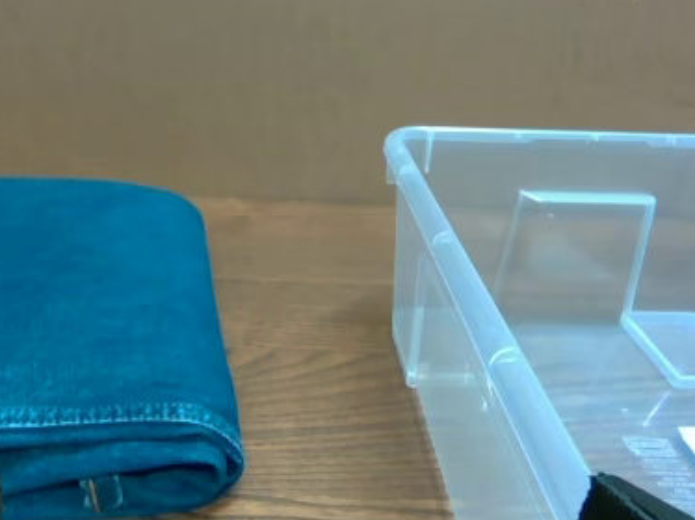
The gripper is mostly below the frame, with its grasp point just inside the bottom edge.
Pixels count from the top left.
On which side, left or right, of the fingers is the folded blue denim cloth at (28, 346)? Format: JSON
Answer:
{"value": "left"}
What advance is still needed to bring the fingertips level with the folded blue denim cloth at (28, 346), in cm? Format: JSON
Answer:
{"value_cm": 18.6}
